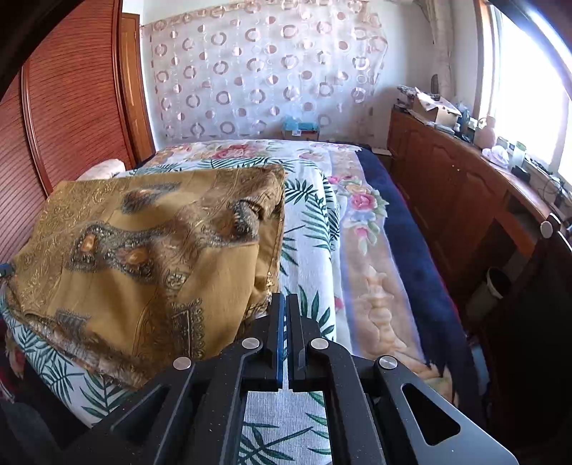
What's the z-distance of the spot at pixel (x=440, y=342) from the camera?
around 42.8 centimetres

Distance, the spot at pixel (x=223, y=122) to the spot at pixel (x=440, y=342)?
around 223.4 centimetres

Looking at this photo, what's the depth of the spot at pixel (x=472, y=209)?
around 85.9 centimetres

